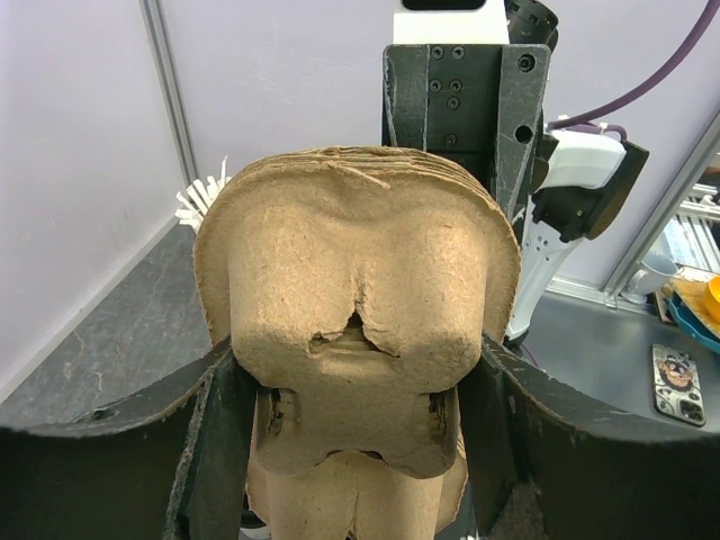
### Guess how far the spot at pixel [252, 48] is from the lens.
approx. 84.6cm

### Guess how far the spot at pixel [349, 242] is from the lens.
approx. 12.2cm

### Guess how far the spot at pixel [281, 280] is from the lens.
approx. 11.4cm

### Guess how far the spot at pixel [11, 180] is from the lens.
approx. 67.0cm

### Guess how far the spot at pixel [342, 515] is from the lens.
approx. 14.8cm

